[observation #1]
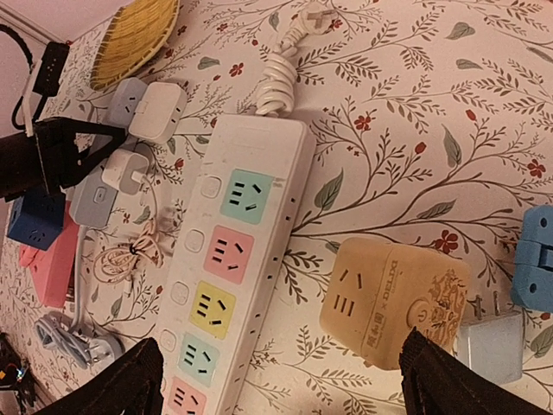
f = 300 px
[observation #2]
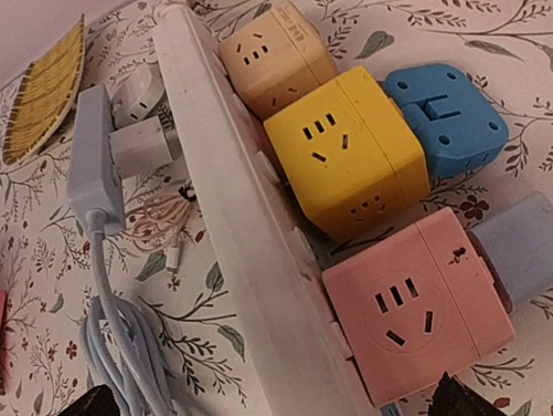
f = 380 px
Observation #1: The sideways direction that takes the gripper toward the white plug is left.
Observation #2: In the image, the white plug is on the left.
